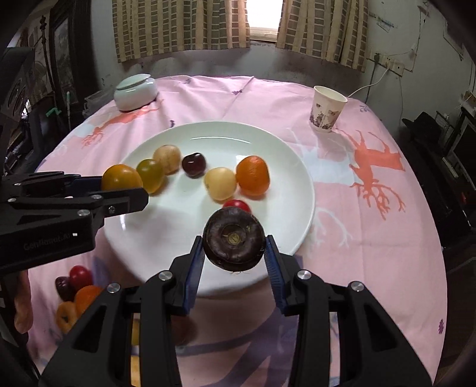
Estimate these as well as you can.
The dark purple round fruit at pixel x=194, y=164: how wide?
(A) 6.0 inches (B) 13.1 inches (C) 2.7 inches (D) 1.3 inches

(D)

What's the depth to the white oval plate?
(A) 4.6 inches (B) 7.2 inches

(B)

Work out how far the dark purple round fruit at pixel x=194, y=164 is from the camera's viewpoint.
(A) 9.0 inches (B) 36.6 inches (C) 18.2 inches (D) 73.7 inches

(A)

